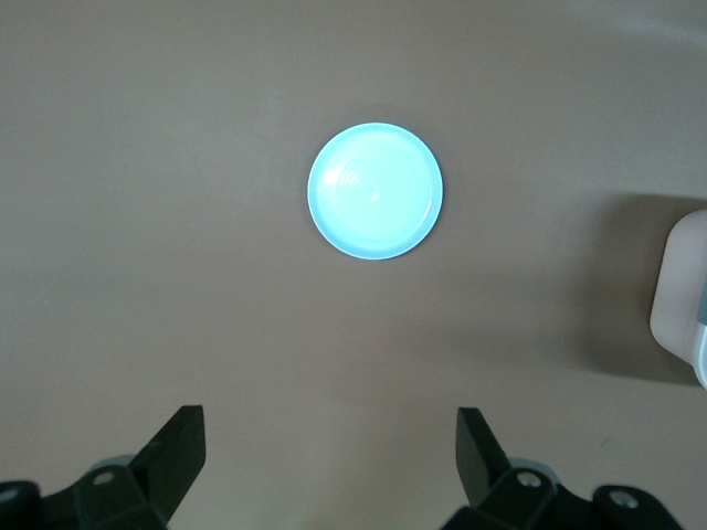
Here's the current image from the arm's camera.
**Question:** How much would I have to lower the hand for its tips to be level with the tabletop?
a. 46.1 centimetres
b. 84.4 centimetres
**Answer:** a

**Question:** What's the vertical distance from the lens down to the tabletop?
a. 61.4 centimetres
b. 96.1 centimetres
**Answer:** a

